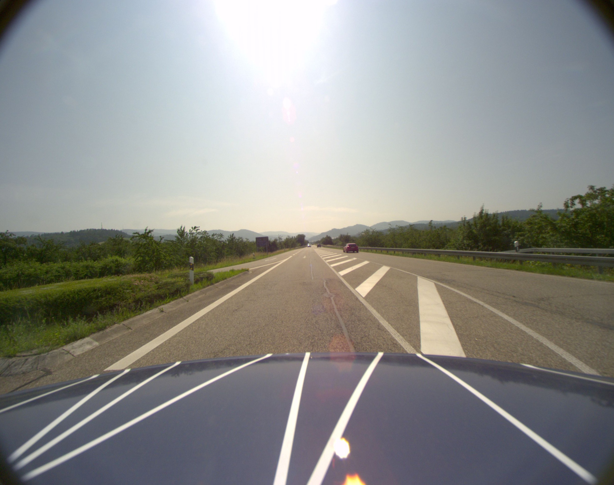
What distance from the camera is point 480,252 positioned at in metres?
17.6

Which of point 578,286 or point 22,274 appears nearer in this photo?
point 578,286

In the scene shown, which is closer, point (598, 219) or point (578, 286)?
point (578, 286)

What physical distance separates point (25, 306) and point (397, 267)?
1514 centimetres

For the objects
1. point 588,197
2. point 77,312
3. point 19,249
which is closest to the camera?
point 77,312

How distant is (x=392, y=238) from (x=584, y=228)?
2365cm

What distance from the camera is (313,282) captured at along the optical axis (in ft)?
32.5

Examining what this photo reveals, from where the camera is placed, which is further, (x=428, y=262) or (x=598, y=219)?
(x=428, y=262)

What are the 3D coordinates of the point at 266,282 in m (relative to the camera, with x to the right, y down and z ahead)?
(-1.95, 1.73, 10.03)

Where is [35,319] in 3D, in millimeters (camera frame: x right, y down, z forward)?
(-5221, 1420, 4132)

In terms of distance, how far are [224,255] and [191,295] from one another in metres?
34.9

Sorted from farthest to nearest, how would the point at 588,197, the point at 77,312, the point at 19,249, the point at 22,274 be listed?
1. the point at 19,249
2. the point at 22,274
3. the point at 588,197
4. the point at 77,312

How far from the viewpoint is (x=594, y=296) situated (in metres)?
5.80

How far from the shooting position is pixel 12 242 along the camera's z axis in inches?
1205

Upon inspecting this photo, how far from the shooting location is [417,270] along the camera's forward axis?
12391 millimetres

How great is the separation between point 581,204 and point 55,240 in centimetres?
4975

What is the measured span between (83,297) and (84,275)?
22.9 metres

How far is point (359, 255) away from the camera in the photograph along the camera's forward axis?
102 feet

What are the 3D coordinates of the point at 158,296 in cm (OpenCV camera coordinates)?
(-419, 143, 606)

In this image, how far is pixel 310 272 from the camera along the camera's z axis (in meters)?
12.5

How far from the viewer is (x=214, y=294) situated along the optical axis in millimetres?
7825

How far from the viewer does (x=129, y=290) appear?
18.2ft

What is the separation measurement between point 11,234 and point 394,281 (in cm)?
5288
